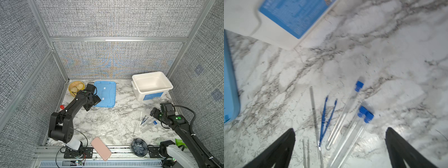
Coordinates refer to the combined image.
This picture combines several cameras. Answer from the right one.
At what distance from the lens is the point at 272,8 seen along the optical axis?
15.0 cm

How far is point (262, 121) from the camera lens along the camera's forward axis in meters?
0.283

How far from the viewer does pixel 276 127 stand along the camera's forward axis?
268mm

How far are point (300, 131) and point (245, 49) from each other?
31.3cm

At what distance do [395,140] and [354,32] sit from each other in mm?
207

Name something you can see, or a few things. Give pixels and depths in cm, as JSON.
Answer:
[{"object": "blue tweezers", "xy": [323, 118], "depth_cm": 22.4}]

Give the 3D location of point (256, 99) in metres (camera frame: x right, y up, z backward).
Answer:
(-0.238, -0.044, -0.293)

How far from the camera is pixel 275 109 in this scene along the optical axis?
0.889ft

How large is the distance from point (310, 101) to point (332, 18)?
20.2 cm

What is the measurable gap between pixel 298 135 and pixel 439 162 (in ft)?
0.940

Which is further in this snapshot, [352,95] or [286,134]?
[352,95]

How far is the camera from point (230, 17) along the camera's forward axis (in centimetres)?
12.8

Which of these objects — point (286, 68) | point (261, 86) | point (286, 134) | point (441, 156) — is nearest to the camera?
point (286, 134)

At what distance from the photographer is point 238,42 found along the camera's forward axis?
12.97 inches

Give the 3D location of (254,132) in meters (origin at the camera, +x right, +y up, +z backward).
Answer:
(-0.242, -0.135, -0.291)

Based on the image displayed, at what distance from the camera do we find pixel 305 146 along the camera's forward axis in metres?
0.240

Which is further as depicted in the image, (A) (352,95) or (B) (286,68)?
(B) (286,68)

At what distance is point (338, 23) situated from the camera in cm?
22.6
